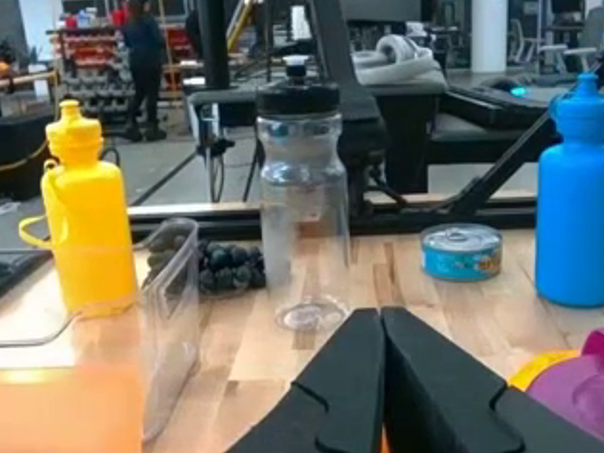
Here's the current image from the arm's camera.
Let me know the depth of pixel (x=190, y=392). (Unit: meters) 0.457
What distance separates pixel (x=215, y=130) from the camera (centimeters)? 120.3
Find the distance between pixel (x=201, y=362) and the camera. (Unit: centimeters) 49.9
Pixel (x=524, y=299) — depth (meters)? 0.566
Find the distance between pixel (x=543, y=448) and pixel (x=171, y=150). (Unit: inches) 217.9
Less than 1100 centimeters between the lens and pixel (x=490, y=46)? Yes.
